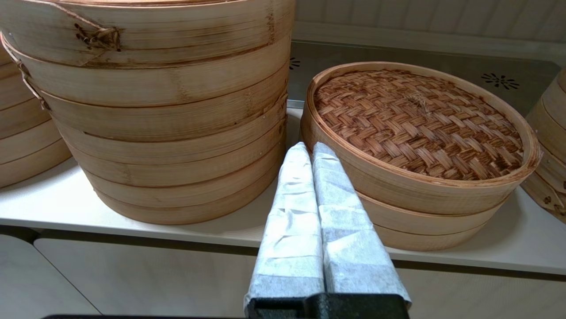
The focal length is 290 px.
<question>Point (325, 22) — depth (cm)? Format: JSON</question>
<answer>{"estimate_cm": 65.6}</answer>
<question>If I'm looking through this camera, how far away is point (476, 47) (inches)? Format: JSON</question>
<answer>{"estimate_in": 25.9}</answer>
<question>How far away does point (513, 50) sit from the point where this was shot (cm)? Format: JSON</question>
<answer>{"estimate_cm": 65.4}</answer>
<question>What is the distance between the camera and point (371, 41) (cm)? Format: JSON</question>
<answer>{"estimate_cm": 67.5}</answer>
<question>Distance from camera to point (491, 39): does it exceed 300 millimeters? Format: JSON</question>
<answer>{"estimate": true}</answer>
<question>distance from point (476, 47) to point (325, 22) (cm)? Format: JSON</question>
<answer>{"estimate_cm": 35.3}</answer>
